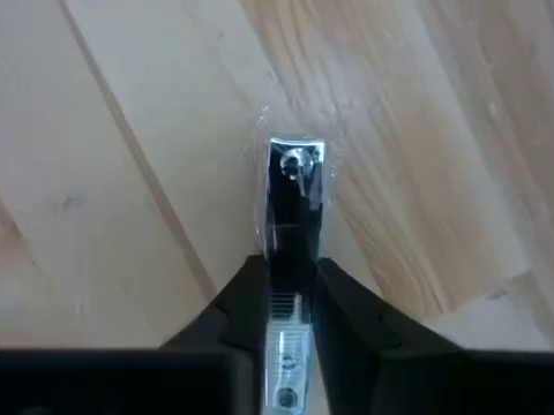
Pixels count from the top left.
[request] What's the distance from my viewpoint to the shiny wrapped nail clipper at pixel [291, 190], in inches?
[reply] approximately 3.7 inches
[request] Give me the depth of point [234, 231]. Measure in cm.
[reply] approximately 10.1 centimeters
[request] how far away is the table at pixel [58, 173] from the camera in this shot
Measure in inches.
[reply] approximately 3.7 inches
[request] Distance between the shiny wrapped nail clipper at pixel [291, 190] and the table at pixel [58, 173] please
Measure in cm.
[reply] approximately 6.1 centimeters
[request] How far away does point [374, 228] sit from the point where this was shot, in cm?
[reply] approximately 10.4 centimeters
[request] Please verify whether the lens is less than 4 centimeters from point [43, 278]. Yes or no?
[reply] no
